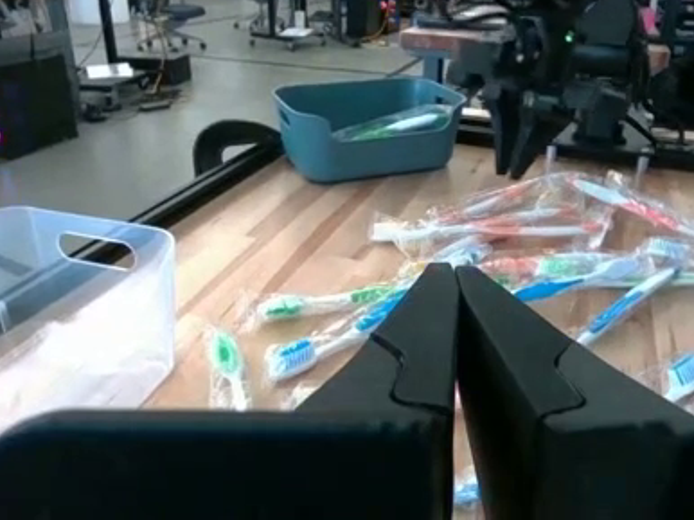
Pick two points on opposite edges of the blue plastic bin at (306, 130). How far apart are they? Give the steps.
Physical size ~ 19.4 cm
Edge pixels: (282, 136), (458, 123)
Size in pixels = sqrt((458 - 282)**2 + (136 - 123)**2) = 176 px
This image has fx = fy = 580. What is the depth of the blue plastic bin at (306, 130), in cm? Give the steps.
Depth = focal length * physical size / size in pixels = 580 * 19.4 / 176 = 63.9 cm
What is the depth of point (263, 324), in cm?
39.6
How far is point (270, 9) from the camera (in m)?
5.39
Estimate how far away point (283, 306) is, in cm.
40.1
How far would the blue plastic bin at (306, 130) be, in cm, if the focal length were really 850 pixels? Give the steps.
Depth = focal length * physical size / size in pixels = 850 * 19.4 / 176 = 93.7 cm
